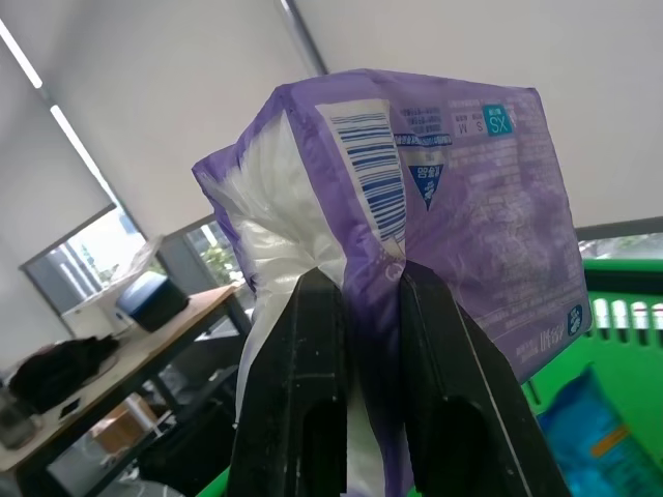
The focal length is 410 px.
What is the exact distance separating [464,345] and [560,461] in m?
0.278

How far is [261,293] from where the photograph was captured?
0.128m

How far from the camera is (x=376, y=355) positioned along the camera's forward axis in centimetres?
8.0

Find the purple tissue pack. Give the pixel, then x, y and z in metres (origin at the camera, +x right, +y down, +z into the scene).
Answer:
[434,207], at (0.027, -0.011, 0.106)

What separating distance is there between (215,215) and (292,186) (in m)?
0.056

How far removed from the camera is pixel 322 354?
6.6 cm

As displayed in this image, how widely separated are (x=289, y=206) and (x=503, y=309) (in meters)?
0.069

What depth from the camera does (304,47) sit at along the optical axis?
91.8 cm

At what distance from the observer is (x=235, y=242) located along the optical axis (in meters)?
0.135

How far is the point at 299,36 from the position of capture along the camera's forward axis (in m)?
0.911

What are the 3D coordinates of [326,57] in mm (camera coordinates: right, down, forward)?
(-10, -437, 922)

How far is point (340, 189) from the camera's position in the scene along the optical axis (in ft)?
0.273

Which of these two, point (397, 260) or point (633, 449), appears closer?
point (397, 260)

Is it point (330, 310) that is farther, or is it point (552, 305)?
point (552, 305)

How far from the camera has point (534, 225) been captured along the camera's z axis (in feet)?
0.430

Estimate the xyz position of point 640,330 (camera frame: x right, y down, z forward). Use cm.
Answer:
(23.5, 6.2, 30.6)

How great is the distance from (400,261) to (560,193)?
0.313 feet
